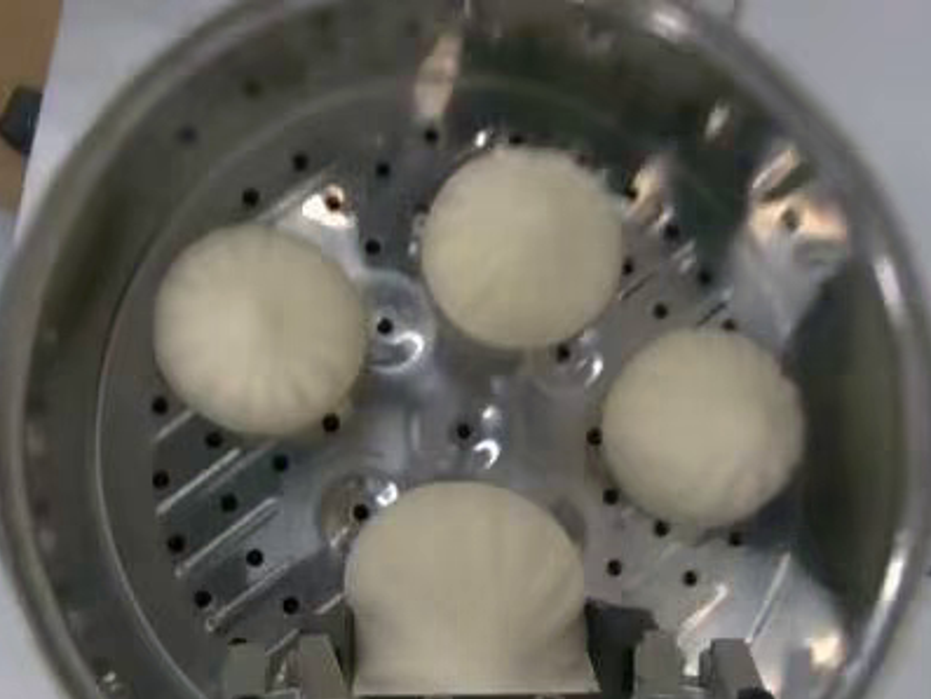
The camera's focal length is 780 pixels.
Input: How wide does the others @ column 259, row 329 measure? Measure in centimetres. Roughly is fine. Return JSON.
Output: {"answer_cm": 7}
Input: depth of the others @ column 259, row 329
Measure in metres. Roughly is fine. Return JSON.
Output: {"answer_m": 0.26}
